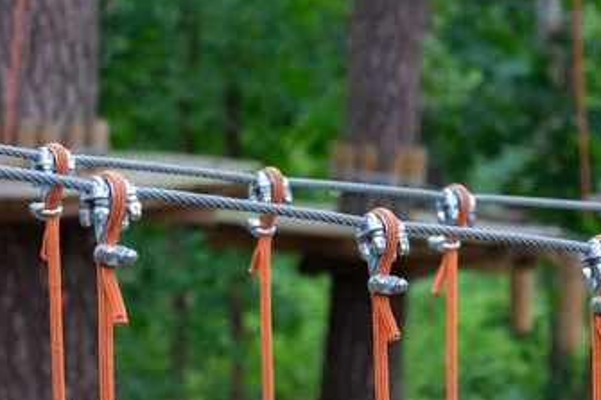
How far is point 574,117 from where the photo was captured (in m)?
13.2

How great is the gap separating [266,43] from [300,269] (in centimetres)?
340

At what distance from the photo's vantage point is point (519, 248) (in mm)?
9467

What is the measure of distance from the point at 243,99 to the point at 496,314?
3.45 m

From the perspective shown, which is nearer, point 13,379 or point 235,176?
point 235,176

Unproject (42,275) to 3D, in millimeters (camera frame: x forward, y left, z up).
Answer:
(7437, 667, -195)

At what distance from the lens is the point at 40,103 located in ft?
24.0

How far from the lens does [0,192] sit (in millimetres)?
6249

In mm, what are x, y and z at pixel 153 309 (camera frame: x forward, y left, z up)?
(13263, 678, -505)

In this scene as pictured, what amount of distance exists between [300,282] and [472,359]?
223 cm

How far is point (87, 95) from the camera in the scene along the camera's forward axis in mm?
7529

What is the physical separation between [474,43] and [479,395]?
147 inches

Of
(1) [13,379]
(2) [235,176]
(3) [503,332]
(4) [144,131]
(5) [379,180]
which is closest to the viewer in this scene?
(2) [235,176]

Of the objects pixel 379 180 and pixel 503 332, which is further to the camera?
pixel 503 332

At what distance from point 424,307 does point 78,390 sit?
14.8 m

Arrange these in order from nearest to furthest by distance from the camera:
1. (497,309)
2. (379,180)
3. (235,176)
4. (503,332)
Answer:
(235,176) → (379,180) → (497,309) → (503,332)

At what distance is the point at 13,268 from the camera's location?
7.35 meters

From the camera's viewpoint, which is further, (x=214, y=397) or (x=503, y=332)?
(x=503, y=332)

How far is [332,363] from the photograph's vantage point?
10.3 metres

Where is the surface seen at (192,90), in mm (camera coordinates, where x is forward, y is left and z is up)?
(12762, 478, 486)

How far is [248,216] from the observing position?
8.24 m

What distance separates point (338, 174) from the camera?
951cm

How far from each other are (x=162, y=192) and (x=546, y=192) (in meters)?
10.4
